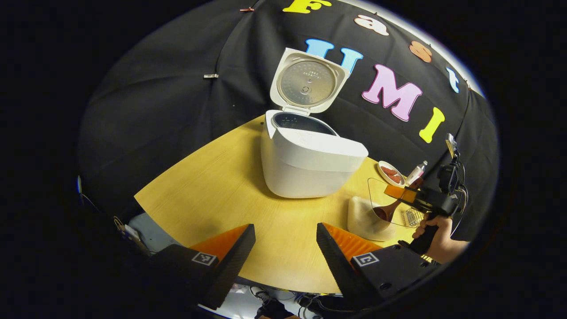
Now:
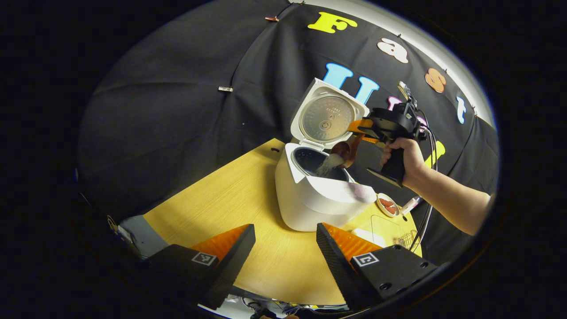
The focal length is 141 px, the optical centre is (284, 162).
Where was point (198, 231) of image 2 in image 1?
[181, 202]
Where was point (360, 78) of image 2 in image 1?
[342, 49]
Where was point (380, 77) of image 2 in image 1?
[362, 47]
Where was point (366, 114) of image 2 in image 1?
[347, 75]
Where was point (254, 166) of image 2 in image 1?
[242, 139]
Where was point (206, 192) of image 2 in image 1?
[192, 167]
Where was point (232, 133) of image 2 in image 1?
[223, 116]
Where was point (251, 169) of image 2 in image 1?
[238, 142]
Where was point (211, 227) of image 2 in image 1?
[194, 198]
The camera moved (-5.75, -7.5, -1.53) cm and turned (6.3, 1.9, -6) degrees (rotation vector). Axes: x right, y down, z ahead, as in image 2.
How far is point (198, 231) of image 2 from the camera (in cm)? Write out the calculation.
Match in image 1: (181, 202)
Lens distortion: too large to triangulate
Depth by eye ~ 24.9 cm
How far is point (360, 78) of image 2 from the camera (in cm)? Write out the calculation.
Match in image 1: (342, 49)
Lens distortion: too large to triangulate
Depth by eye ~ 57.9 cm
